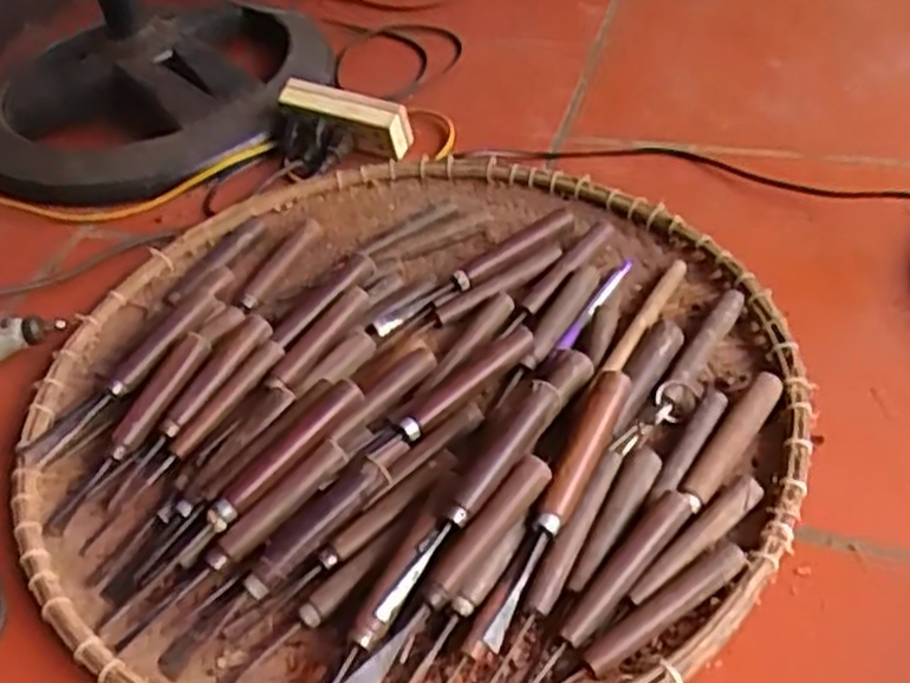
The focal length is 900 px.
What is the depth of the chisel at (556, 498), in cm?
54.1
